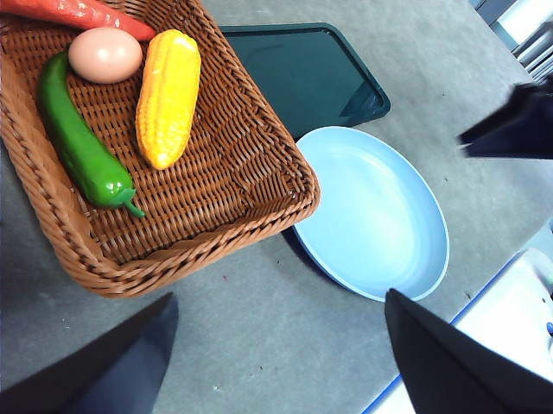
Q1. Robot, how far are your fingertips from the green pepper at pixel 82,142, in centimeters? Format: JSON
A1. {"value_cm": 22.0}

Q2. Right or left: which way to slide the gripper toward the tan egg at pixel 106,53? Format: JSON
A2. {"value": "left"}

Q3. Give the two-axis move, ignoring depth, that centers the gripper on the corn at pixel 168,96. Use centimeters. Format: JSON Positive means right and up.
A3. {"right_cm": -9.1, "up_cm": 4.5}

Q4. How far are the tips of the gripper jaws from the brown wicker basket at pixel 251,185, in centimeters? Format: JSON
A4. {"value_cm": 23.6}

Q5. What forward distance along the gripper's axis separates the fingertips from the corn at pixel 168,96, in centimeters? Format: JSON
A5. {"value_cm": 21.5}

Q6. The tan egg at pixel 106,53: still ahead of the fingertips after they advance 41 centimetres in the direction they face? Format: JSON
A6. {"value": false}

